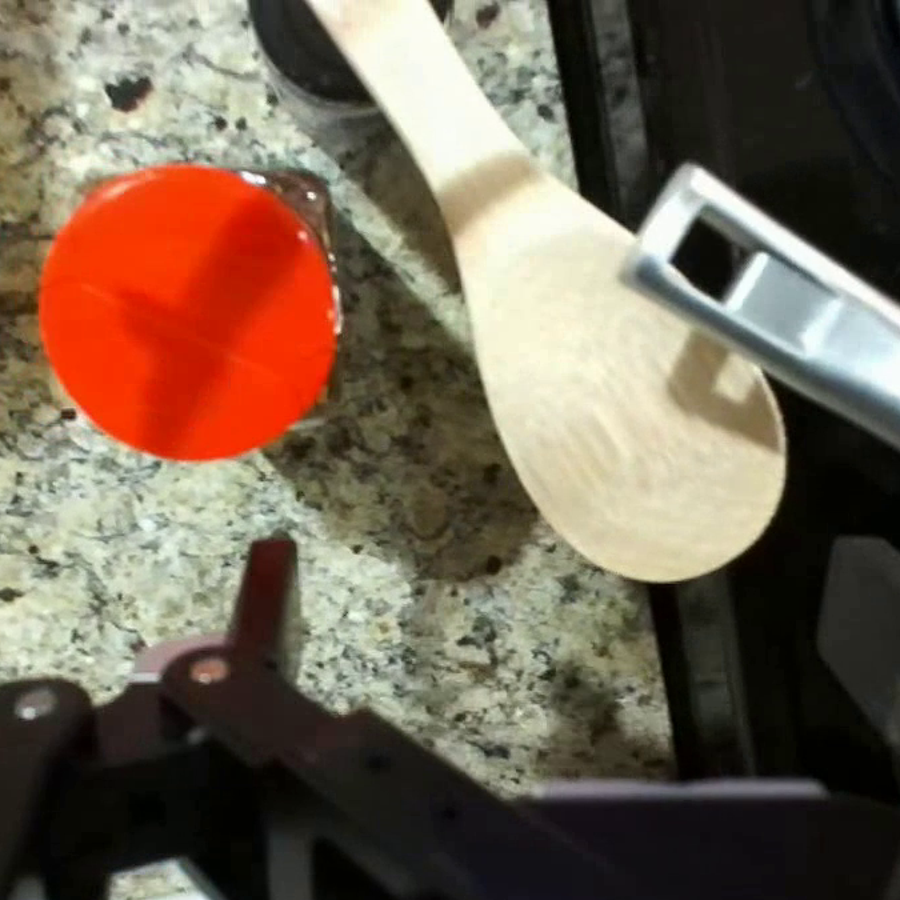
For a 0.1 metres opening, is the bright orange-red lid seen at (x=187, y=308) narrow enough?
Yes.
i need the depth for the bright orange-red lid seen at (x=187, y=308)
0.182 metres.
I want to know how far the grey handle seen at (x=834, y=338) is from the camera.
0.169 metres.
